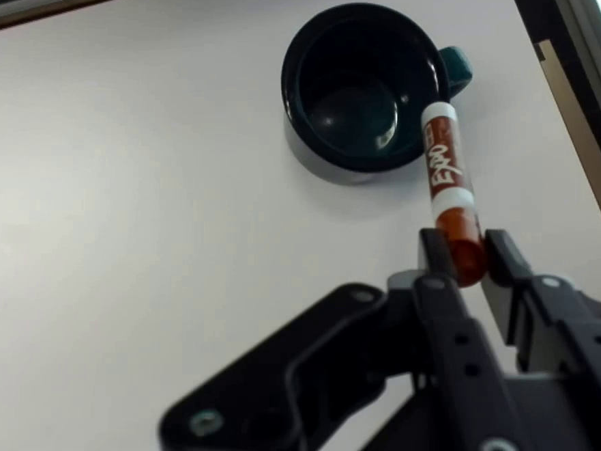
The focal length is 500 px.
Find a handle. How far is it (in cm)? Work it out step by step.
Location: (456, 72)
Edge pixels: (451, 46), (463, 89)
Size in pixels = sqrt((463 - 451)^2 + (89 - 46)^2) = 45 px
True size ≈ 3.0 cm
Distance from the camera = focal length * true size / size in pixels = 500 * 3.0 / 45 = 33.3 cm
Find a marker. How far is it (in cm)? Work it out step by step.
Location: (443, 156)
Edge pixels: (431, 198), (471, 190)
Size in pixels = sqrt((471 - 431)^2 + (198 - 190)^2) = 41 px
True size ≈ 1.5 cm
Distance from the camera = focal length * true size / size in pixels = 500 * 1.5 / 41 = 18.3 cm
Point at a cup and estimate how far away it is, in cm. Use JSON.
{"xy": [292, 96], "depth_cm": 29.1}
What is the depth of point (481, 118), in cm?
41.1
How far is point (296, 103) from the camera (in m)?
0.29
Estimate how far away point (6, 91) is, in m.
0.34
